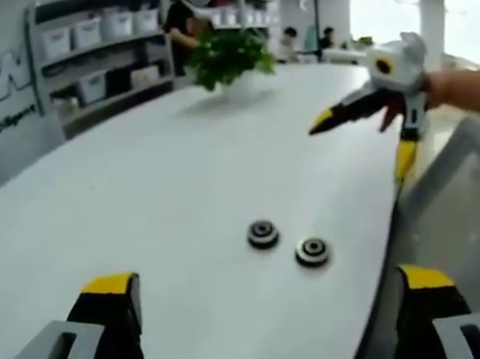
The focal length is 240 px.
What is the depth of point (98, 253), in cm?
29.7
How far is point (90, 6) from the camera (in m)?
1.511
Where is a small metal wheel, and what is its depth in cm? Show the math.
Pixel: (262, 236)
Opposite edges: (247, 234), (277, 234)
Span in pixels = 277 - 247 = 30 px
Physical span ~ 4.0 cm
Distance from the camera = focal length * physical span / span in pixels = 240 * 4.0 / 30 = 32.0 cm
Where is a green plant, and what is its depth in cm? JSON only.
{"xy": [225, 55], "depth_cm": 77.1}
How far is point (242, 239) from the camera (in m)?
0.323
